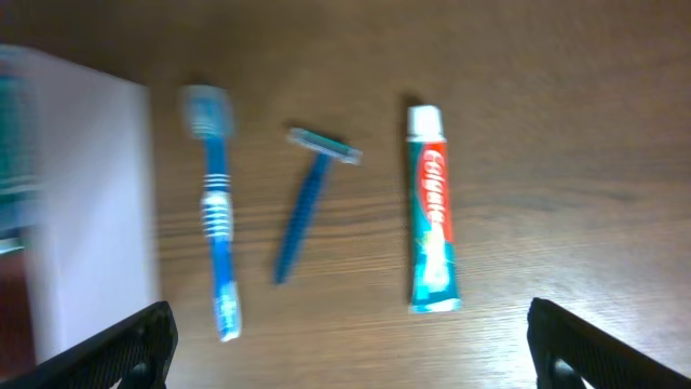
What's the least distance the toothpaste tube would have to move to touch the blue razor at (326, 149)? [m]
about 0.034 metres
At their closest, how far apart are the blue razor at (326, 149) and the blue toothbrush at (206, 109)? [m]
about 0.029 metres
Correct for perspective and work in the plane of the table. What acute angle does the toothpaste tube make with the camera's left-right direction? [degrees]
about 87°
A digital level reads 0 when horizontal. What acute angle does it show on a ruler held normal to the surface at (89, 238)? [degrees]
about 2°
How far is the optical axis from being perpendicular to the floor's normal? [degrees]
about 83°
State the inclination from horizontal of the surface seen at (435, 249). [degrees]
about 7°
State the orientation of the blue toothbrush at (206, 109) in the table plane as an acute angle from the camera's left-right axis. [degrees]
about 82°
